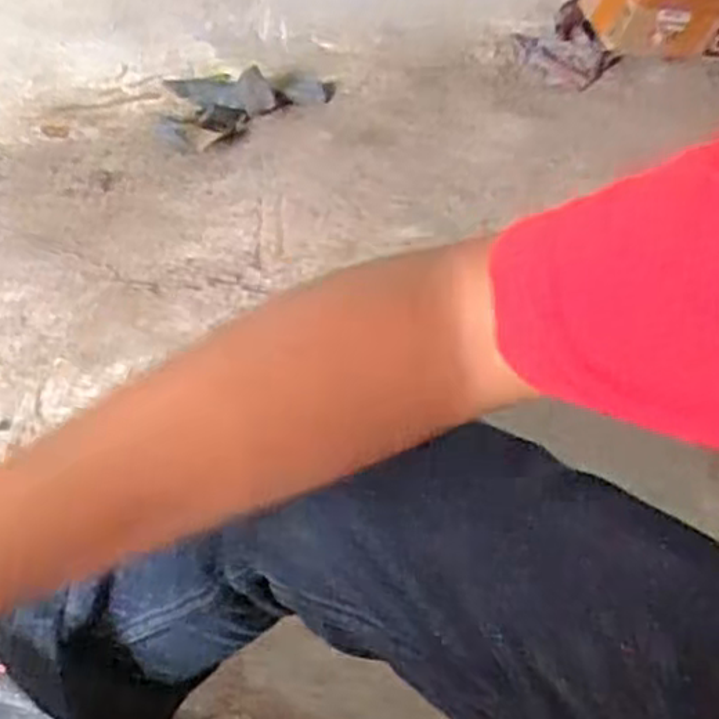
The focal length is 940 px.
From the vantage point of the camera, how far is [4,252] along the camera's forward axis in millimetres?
1207

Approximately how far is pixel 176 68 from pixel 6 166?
0.302 m

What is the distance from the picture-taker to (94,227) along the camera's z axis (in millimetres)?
1248

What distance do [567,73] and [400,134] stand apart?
402 mm

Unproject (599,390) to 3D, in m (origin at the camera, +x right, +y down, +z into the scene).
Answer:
(0.079, 0.010, 0.317)

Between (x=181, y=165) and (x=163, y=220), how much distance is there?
125mm

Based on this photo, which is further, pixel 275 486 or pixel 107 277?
pixel 107 277

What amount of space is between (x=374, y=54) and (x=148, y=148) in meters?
0.417

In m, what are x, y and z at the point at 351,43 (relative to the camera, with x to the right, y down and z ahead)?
(-0.014, -0.515, 1.533)

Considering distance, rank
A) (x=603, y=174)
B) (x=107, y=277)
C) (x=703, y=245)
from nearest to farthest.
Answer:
(x=703, y=245) → (x=107, y=277) → (x=603, y=174)

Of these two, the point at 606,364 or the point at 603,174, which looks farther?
the point at 603,174

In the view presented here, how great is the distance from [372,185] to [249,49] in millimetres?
336

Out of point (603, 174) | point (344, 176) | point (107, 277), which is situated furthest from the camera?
point (603, 174)

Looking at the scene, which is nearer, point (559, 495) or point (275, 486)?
point (275, 486)

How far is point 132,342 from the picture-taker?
1.058 meters

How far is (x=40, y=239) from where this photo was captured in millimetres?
1232

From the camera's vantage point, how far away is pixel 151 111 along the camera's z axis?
145.6cm

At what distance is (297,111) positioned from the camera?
57.71 inches

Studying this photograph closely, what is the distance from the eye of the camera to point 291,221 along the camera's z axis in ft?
4.211

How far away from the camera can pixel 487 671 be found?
38.8 centimetres

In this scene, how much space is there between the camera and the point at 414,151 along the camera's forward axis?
1.382m

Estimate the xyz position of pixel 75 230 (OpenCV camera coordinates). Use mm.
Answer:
(-383, -175, 1244)

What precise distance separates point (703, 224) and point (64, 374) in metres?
0.862
